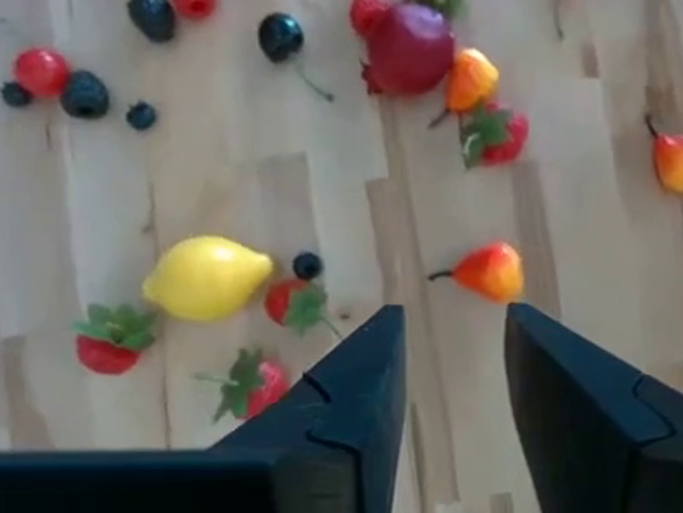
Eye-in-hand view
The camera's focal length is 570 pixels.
Ignoring sideways offset, the red berry at 41,69 is ahead of the fingertips along the gripper's axis by 21.6 cm.
To point right at the red berry at 41,69, I need to shift 20.7 cm left and 3.5 cm up.
In the wrist camera image, pointing straight at the small red strawberry at 114,338 requires the gripper to move down.
The small red strawberry at 114,338 appears at a camera distance of 28.3 cm.
Relative to the end effector, the small red strawberry at 114,338 falls on the left.
